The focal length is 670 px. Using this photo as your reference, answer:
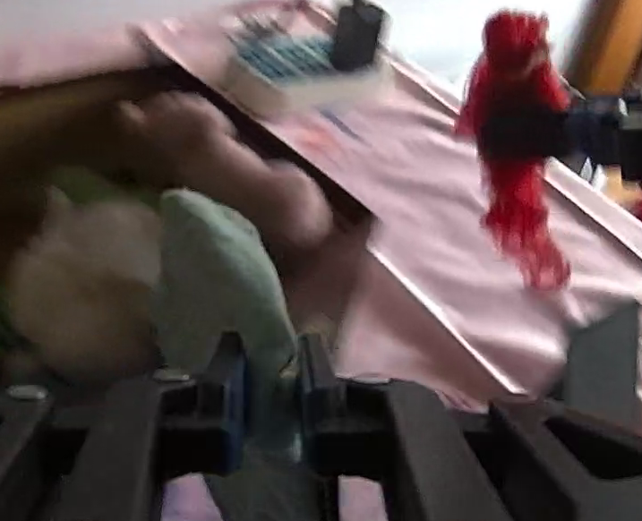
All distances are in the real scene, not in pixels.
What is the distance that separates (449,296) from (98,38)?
47.0 cm

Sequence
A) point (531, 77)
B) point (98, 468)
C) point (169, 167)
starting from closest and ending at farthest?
point (98, 468)
point (531, 77)
point (169, 167)

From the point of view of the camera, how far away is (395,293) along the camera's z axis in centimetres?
47.0

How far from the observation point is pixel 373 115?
2.179 ft

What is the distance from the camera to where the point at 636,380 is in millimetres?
339

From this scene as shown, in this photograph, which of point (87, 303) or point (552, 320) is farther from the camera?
point (552, 320)

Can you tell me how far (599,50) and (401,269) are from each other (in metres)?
1.328

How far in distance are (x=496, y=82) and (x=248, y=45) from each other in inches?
17.88

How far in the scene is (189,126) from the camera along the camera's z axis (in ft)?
1.126

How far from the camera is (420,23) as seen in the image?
1.070 meters

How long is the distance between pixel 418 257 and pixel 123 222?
0.848ft

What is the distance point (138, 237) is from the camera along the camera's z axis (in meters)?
0.318

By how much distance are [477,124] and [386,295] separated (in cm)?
23.5

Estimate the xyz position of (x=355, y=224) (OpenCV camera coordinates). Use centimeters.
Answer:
(1.7, -1.8, 34.2)

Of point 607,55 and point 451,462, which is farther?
point 607,55

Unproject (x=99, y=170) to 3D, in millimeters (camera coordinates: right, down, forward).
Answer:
(-157, -62, 455)

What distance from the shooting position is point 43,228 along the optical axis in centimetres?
34.0

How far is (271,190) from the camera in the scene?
313mm

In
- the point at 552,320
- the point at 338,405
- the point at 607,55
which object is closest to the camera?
the point at 338,405

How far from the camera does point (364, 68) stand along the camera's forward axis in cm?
66.1

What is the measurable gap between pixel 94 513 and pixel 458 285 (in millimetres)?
449

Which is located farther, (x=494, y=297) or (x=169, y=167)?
(x=494, y=297)

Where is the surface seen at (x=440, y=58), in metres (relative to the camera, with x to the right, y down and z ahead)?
(0.220, -0.361, 1.161)
